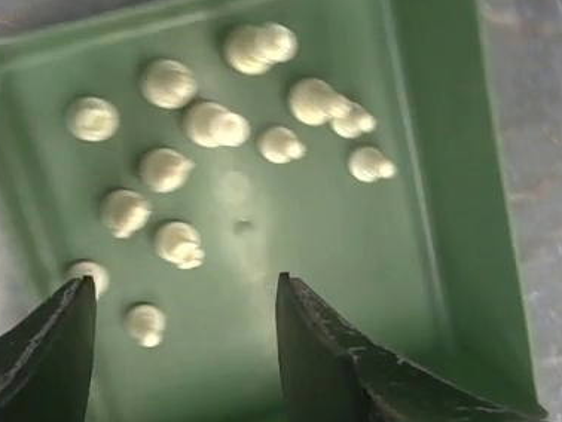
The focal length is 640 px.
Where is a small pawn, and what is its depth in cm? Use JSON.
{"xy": [167, 167], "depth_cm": 26.9}
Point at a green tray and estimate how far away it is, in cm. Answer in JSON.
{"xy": [394, 244], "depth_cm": 30.5}
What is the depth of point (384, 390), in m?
0.083
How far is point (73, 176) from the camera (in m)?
0.267
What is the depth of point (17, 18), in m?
0.252
